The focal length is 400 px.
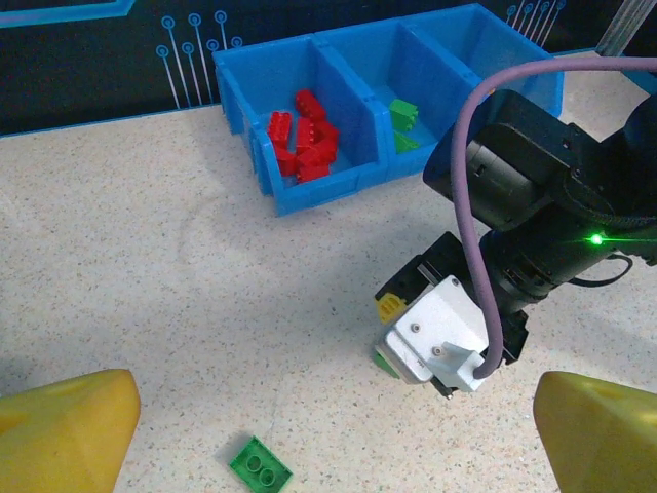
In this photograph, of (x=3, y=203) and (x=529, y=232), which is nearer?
(x=529, y=232)

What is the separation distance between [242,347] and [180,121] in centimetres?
39.1

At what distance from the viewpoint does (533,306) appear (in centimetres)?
46.6

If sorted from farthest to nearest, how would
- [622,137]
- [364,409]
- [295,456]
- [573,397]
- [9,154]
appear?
[9,154], [364,409], [295,456], [622,137], [573,397]

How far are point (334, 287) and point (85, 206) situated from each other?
34.3 centimetres

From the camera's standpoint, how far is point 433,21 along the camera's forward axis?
2.084 feet

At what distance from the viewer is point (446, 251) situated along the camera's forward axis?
32.0 centimetres

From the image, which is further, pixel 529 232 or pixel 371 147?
pixel 371 147

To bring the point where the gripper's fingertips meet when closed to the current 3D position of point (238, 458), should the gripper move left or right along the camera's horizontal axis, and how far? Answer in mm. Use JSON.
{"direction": "left", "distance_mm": 80}

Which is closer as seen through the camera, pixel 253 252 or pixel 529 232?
pixel 529 232

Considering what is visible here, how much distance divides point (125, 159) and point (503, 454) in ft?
1.94

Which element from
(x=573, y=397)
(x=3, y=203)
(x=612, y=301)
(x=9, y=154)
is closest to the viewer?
(x=573, y=397)

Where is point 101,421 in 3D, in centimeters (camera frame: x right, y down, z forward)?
(-4.6, 3.6, 8.0)

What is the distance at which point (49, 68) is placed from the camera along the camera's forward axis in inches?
21.92

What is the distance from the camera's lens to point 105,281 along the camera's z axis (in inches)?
18.00

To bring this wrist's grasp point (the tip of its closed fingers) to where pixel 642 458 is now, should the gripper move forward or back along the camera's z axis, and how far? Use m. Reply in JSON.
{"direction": "back", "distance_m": 0.031}

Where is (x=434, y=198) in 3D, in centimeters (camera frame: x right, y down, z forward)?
(14.8, -6.6, 55.7)

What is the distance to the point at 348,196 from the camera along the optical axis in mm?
551

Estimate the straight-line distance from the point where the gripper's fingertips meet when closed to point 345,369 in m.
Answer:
0.33

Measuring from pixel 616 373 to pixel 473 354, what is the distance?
29.7 cm

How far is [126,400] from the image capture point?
0.09 metres

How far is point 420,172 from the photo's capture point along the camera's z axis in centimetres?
55.5

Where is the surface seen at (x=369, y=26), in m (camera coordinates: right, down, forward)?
(0.062, -0.335, 0.605)

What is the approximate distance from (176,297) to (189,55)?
0.38 meters

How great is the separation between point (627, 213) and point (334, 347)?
0.29m

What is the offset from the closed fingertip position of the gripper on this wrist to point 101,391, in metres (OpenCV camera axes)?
(-0.047, -0.005, -0.013)

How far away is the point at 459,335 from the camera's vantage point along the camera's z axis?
0.27 meters
